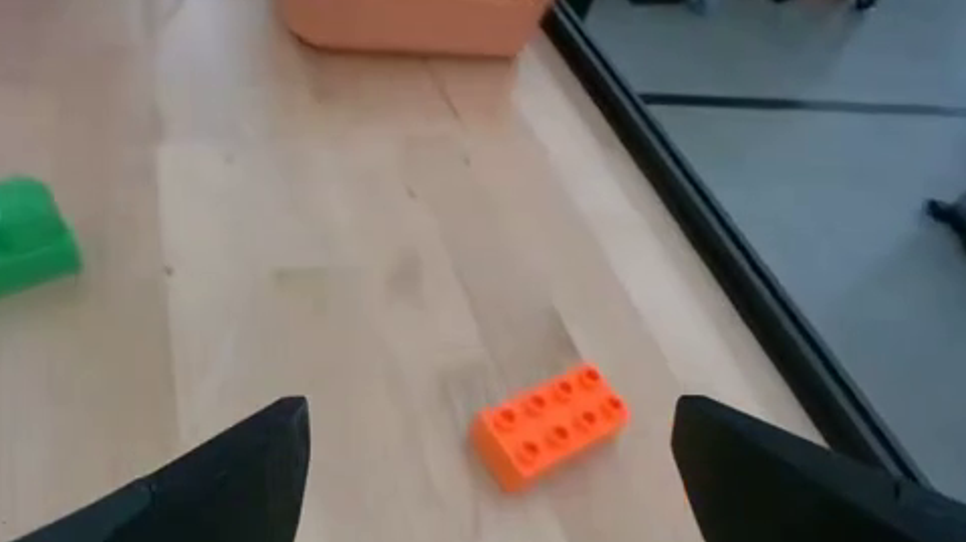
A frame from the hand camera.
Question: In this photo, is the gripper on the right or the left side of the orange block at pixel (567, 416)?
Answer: left

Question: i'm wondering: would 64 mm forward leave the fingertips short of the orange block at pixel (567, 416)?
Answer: Yep.

